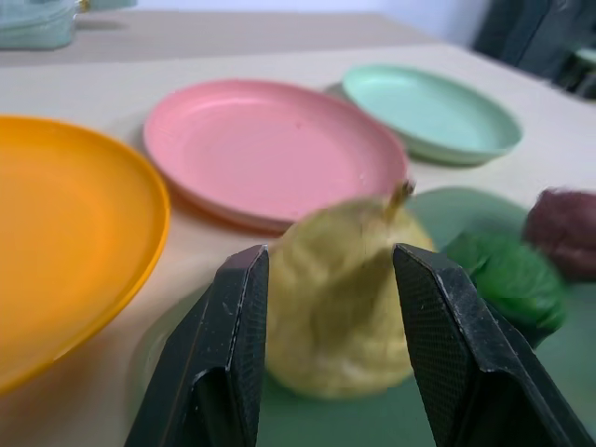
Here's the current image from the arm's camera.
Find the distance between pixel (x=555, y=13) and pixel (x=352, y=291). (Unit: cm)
approx. 125.5cm
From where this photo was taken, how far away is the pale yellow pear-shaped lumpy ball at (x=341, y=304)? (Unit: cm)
approx. 10.9cm
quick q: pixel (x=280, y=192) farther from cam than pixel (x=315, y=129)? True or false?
false
